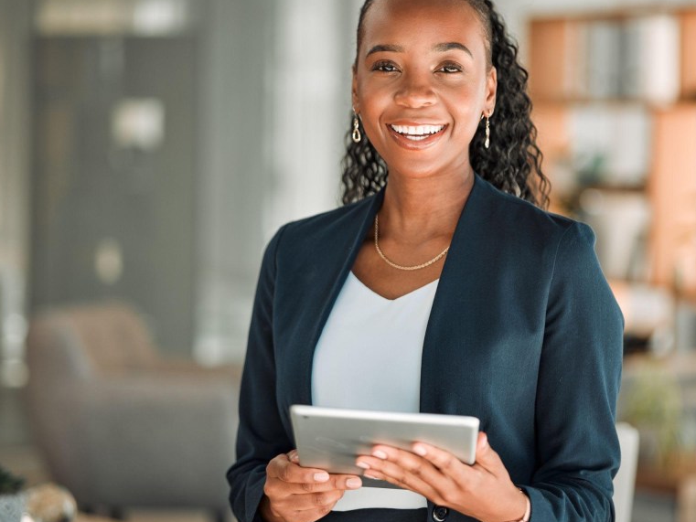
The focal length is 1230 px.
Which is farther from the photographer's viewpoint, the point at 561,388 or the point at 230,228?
the point at 230,228

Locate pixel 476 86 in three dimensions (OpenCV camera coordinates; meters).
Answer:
(0.16, -0.22, 1.56)

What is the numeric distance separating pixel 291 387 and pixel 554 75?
5.53 metres

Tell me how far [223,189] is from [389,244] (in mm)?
5311

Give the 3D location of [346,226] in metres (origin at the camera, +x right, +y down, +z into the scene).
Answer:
(0.00, -0.05, 1.75)

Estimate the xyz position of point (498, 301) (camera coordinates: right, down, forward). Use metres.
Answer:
(0.19, 0.05, 1.52)

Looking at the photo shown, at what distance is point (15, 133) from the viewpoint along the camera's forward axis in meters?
6.00

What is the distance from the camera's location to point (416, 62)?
5.02ft

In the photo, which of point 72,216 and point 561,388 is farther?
point 72,216

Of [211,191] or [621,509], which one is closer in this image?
[621,509]

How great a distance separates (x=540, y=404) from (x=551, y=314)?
0.11 meters

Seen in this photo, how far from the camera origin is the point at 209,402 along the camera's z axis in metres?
4.10

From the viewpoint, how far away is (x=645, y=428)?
4.01m

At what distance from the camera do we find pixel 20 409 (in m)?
6.14

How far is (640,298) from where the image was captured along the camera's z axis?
6.92 metres

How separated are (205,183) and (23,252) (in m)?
1.18

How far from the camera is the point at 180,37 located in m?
6.70

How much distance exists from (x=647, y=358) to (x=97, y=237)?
312 centimetres

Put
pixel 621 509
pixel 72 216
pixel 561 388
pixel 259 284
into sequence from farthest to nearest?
1. pixel 72 216
2. pixel 621 509
3. pixel 259 284
4. pixel 561 388

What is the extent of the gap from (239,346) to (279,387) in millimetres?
5509

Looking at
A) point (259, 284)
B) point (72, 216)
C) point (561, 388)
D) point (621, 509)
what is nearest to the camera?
point (561, 388)

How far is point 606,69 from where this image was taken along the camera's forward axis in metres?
6.65

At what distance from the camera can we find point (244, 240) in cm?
705
